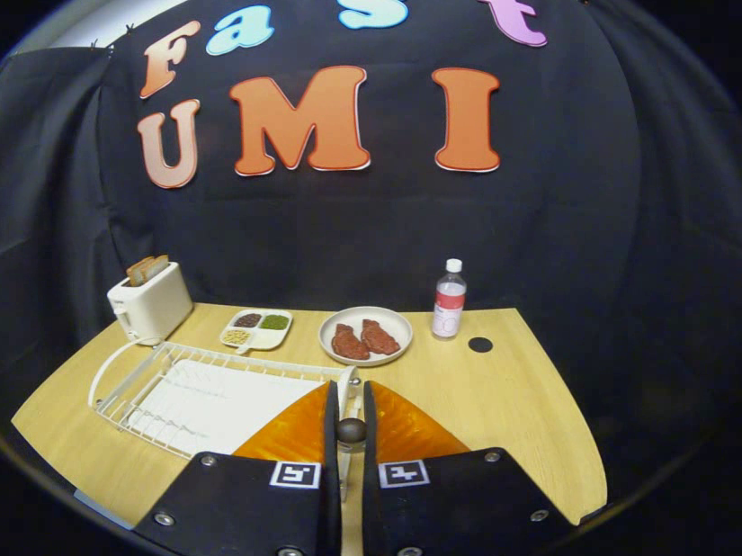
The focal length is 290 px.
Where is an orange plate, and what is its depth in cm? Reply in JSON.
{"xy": [290, 434], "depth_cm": 8.8}
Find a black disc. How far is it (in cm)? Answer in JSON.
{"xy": [480, 345], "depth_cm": 52.3}
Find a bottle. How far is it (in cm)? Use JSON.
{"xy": [450, 300], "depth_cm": 52.0}
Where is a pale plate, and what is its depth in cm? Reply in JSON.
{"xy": [329, 326], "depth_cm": 61.9}
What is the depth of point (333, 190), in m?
0.658
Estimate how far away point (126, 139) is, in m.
0.695
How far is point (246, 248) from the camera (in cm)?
77.3
